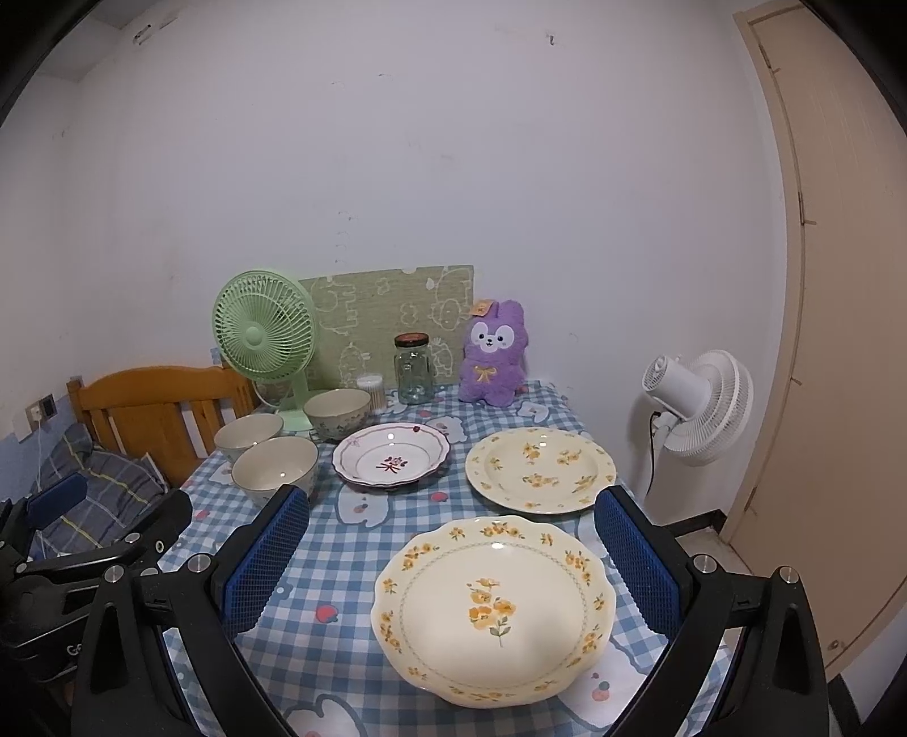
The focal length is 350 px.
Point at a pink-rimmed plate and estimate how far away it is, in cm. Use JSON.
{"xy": [395, 454], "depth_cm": 54.8}
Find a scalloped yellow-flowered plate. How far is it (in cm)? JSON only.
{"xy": [489, 613], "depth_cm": 27.5}
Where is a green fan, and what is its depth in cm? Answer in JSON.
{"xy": [262, 321], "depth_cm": 52.8}
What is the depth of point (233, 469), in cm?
39.3
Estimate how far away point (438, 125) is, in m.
0.61
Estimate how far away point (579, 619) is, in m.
0.25
